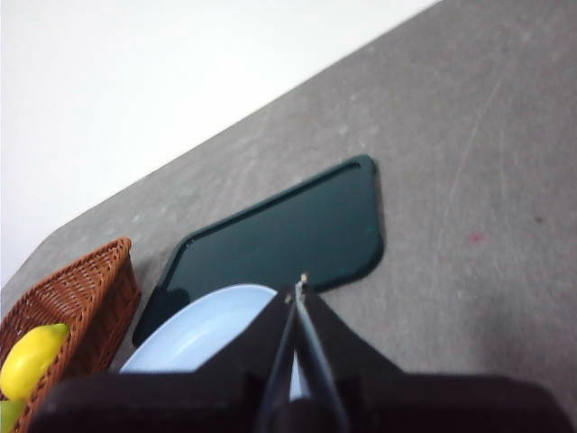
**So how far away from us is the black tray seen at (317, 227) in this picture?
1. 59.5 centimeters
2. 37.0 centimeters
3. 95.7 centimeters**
2

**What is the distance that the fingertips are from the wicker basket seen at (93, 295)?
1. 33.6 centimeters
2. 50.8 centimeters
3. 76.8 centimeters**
1

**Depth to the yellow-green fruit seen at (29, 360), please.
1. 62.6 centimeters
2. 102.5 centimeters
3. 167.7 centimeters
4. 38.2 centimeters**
4

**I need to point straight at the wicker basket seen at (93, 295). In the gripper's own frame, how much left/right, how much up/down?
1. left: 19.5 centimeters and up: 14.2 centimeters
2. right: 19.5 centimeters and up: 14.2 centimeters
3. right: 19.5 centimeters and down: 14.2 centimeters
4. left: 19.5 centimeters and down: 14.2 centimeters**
4

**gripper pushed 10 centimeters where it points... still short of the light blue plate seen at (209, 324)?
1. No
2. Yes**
2

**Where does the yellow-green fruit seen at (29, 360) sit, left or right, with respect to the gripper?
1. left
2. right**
1

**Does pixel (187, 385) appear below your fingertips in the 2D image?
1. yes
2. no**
1

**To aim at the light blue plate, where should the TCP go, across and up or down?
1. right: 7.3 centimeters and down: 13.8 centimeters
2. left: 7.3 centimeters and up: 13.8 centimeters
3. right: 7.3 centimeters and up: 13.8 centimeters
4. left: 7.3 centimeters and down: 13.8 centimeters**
4

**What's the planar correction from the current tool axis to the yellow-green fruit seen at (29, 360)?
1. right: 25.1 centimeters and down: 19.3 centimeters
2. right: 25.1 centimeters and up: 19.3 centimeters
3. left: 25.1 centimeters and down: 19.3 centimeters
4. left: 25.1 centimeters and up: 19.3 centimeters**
3

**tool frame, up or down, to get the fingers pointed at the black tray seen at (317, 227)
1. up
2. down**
2

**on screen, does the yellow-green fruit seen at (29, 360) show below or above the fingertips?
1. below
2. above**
1

